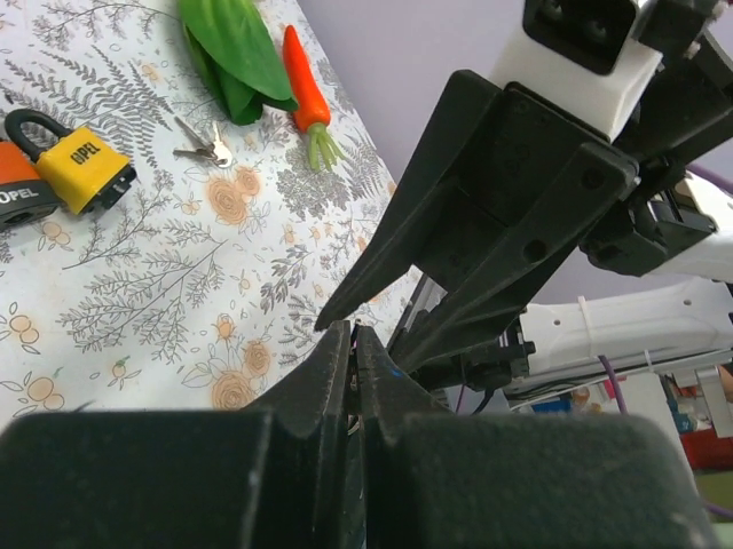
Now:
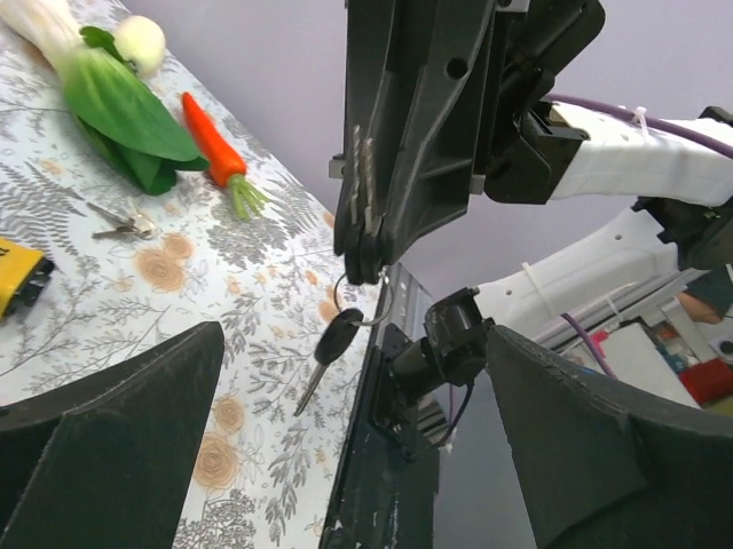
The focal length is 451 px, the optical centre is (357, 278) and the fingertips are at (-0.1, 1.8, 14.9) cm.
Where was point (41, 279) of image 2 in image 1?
[122, 186]
